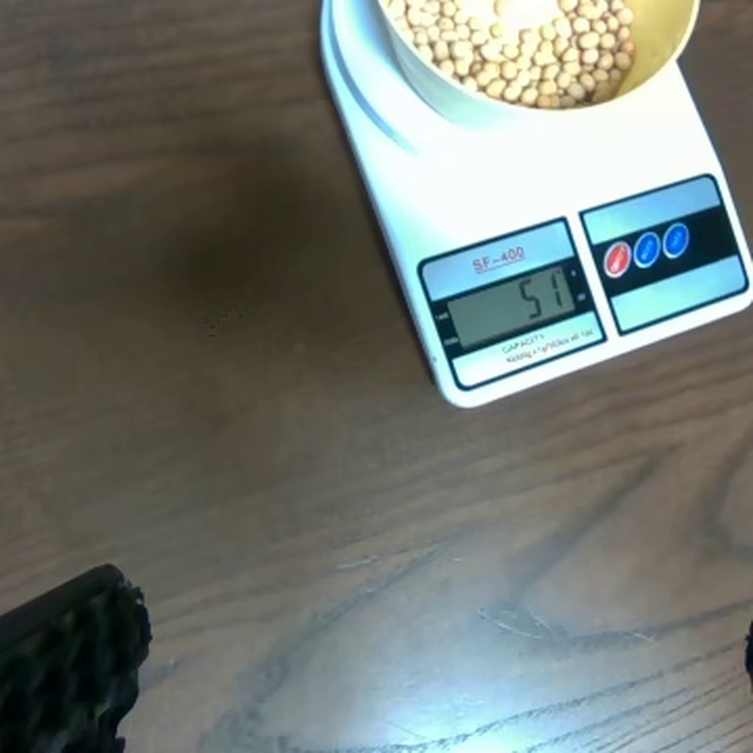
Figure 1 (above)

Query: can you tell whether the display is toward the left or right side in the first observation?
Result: Right
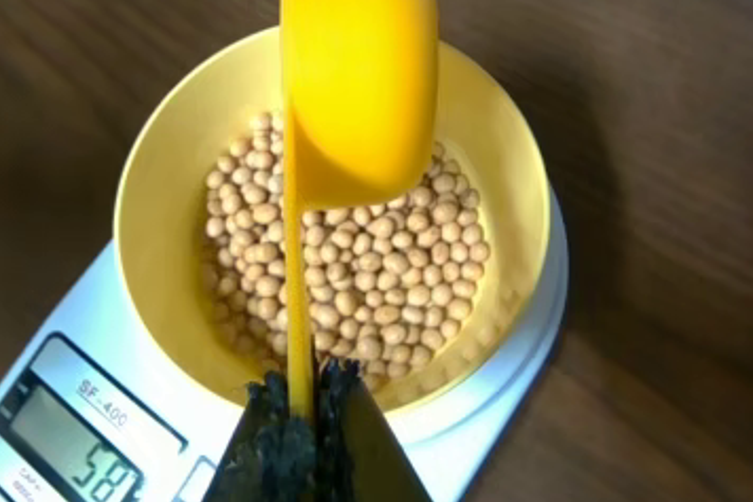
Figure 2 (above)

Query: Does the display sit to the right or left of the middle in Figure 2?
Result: Left
